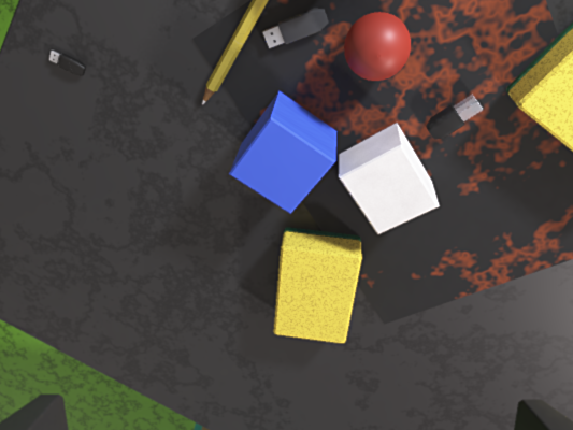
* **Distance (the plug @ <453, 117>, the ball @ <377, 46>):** 85 mm
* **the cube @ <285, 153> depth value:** 349 mm
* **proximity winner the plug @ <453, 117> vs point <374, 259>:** the plug @ <453, 117>
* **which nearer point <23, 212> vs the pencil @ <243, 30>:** the pencil @ <243, 30>
